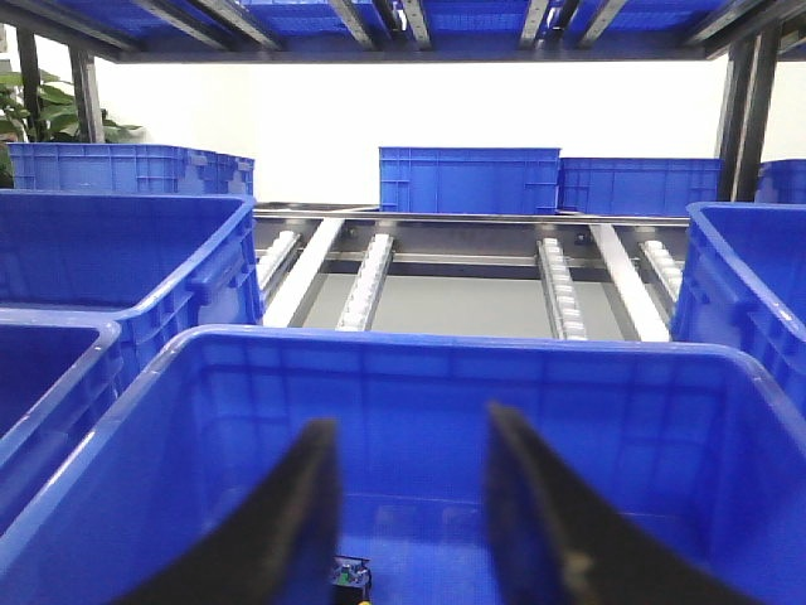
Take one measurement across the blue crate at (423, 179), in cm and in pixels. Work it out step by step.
Real size ≈ 41.4 cm
Edge pixels: (380, 179), (556, 182)
Size in the image = √((556 - 380)² + (182 - 179)²) = 176 px
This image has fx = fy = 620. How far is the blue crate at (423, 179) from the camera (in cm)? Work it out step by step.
Distance = focal length · real size / size in the image = 620 · 41.4 / 176 = 145.8 cm
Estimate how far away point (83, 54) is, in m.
1.830
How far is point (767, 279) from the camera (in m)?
0.760
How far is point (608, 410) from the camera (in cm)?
47.8
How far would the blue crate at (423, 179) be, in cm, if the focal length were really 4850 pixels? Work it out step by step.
Distance = focal length · real size / size in the image = 4850 · 41.4 / 176 = 1140.9 cm
